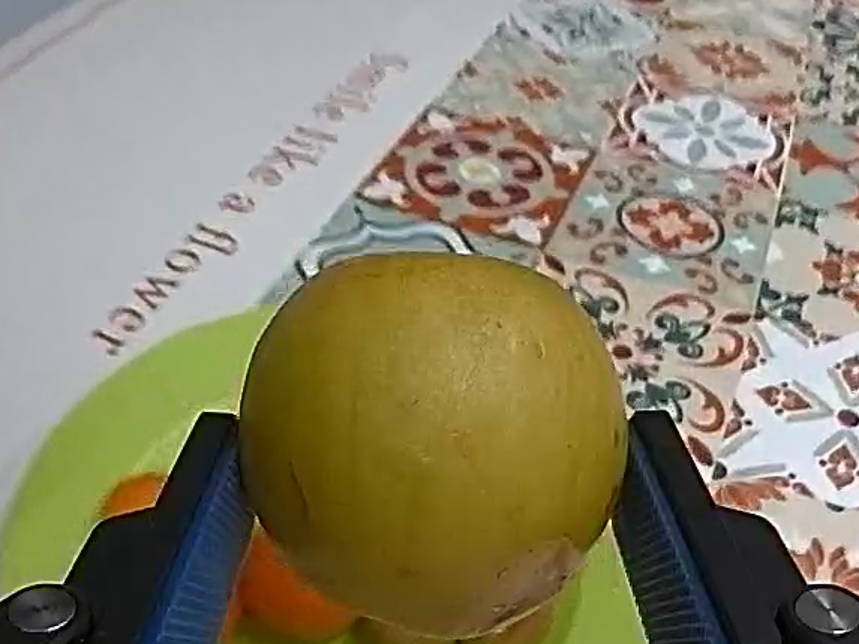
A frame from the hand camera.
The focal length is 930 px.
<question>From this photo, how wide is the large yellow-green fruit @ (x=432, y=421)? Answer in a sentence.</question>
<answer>In reality, the large yellow-green fruit @ (x=432, y=421) is 4.6 cm wide.</answer>
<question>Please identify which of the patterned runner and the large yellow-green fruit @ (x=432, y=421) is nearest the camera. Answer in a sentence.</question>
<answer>In this photo, of the patterned runner and the large yellow-green fruit @ (x=432, y=421), the one closer to the camera is the large yellow-green fruit.</answer>
